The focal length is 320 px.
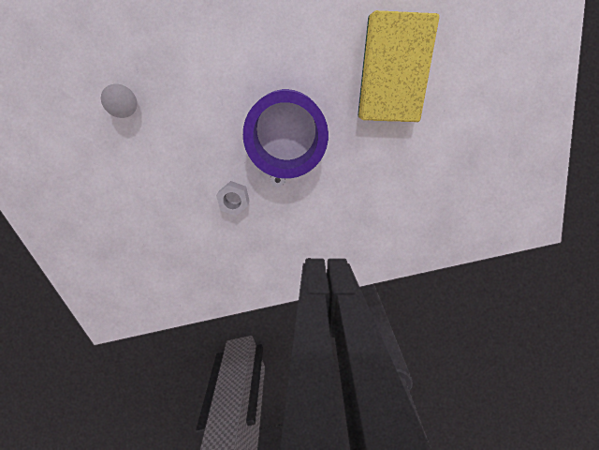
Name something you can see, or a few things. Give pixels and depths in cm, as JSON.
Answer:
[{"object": "sponge", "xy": [397, 65], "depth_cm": 36.8}, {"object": "nut", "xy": [229, 205], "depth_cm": 45.1}, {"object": "ball", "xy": [119, 100], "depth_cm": 36.8}]

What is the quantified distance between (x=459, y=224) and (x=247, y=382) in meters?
1.338

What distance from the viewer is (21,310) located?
5.364 ft

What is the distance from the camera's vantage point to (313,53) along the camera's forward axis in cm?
38.4

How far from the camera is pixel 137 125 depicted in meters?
0.414

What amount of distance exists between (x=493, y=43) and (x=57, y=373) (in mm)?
2387

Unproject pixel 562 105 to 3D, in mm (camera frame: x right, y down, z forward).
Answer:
(338, -153, 415)

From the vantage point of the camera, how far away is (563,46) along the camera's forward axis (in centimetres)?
38.7

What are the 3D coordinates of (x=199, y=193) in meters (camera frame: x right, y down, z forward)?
(-0.140, -0.044, 0.454)

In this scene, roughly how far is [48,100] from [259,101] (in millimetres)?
269

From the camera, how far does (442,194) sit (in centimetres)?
46.3

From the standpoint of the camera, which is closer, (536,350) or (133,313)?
(133,313)

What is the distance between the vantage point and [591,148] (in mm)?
1353

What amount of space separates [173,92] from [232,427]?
131.6cm

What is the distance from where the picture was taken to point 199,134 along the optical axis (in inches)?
16.55

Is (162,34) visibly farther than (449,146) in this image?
No

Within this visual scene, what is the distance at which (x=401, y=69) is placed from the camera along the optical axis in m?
0.370

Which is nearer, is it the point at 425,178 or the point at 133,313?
the point at 425,178
